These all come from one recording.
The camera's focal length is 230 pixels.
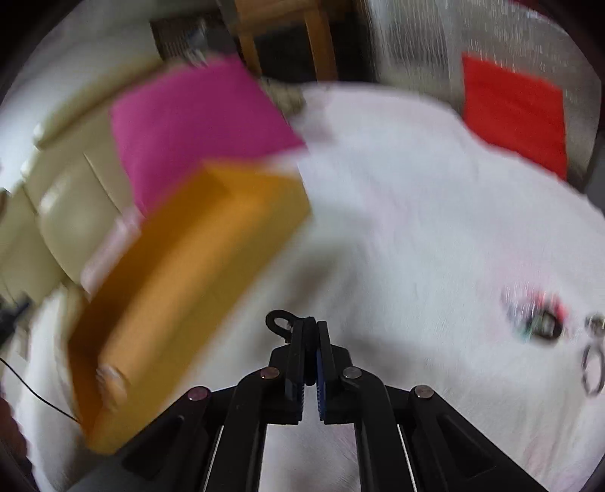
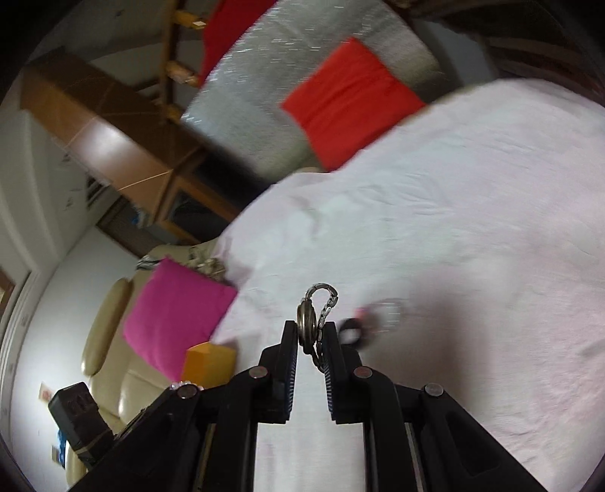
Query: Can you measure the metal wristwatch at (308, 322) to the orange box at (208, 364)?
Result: Roughly 38.0 centimetres
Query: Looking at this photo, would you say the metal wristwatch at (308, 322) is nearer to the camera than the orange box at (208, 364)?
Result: Yes
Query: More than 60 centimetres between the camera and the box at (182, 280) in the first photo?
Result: No
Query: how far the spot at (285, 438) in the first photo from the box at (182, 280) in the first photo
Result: Roughly 21.3 centimetres
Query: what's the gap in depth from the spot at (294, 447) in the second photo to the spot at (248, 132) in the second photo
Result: Roughly 67.1 centimetres
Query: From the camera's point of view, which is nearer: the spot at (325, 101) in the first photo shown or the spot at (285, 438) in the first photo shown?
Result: The spot at (285, 438) in the first photo shown
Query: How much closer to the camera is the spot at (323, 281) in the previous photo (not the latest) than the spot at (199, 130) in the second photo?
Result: 65.8 centimetres
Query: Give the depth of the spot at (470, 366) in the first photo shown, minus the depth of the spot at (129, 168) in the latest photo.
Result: -69.6 centimetres
